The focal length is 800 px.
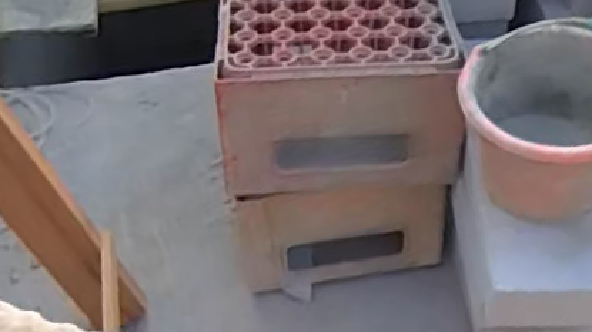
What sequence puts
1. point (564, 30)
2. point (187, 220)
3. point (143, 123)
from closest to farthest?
point (564, 30) → point (187, 220) → point (143, 123)

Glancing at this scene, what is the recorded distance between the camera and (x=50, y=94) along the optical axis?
222.7cm

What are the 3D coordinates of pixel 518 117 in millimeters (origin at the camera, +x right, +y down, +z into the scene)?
(391, -85, 1381)

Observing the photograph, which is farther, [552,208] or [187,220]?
[187,220]

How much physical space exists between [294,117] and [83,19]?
3.582 feet

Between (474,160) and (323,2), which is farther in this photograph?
(323,2)

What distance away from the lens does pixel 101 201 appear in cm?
207.6

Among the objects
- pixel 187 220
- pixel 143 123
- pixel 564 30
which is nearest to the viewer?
pixel 564 30

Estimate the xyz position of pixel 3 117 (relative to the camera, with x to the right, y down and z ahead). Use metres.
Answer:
(-0.438, -0.075, 1.222)

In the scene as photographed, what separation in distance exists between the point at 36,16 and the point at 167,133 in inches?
20.78

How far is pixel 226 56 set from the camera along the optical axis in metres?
1.415

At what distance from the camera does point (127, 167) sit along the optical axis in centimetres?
213.4

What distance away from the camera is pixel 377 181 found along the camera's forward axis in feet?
5.066

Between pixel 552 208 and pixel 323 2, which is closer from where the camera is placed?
pixel 552 208

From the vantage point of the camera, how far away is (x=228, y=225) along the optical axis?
181.6 cm

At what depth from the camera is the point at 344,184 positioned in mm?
1546

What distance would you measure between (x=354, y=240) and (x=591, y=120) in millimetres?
553

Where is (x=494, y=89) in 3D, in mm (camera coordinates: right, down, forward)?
(341, -133, 1351)

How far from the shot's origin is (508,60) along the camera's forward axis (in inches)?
51.68

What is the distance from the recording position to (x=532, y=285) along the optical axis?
4.189ft

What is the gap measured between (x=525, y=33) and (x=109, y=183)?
1.220 m

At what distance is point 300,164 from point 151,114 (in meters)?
0.817

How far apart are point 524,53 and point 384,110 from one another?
26.2 centimetres
